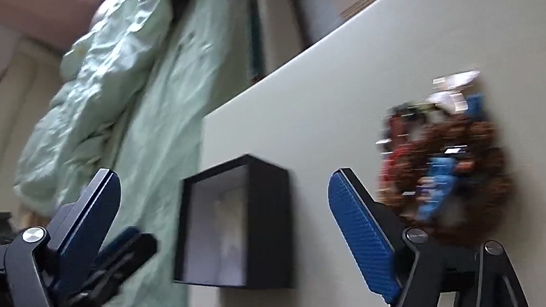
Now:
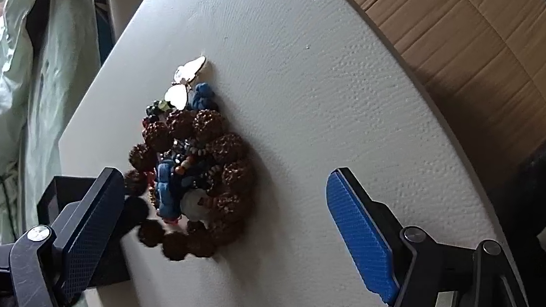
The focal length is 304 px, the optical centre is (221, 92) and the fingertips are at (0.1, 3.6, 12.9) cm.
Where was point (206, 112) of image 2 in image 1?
[485, 124]
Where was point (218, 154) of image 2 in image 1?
[491, 166]
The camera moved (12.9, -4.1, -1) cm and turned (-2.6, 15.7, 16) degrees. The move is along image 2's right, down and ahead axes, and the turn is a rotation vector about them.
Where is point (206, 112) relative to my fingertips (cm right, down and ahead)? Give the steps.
Match in image 1: (485, 124)
Lens distortion: too large to triangulate
Estimated depth ≈ 18.1 cm
Right of the camera = (x − centre x) × depth ÷ focal length = (206 − 221) × 18.1 ÷ 304 = -0.9 cm
Down from the camera = (y − centre y) × depth ÷ focal length = (112 − 92) × 18.1 ÷ 304 = 1.2 cm
From the fingertips = (right, down, depth) − fingertips = (-0.9, 1.2, 18.1) − (0.1, 3.6, 12.9) = (-1.0, -2.4, 5.2) cm
Between the fingers? no
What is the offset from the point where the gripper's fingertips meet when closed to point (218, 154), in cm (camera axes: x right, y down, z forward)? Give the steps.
Match in image 1: (491, 166)
Lens distortion: too large to triangulate
Estimated depth ≈ 16.6 cm
Right of the camera = (x − centre x) × depth ÷ focal length = (218 − 221) × 16.6 ÷ 304 = -0.2 cm
Down from the camera = (y − centre y) × depth ÷ focal length = (154 − 92) × 16.6 ÷ 304 = 3.4 cm
From the fingertips = (right, down, depth) − fingertips = (-0.2, 3.4, 16.6) − (0.1, 3.6, 12.9) = (-0.3, -0.2, 3.7) cm
Between the fingers? no
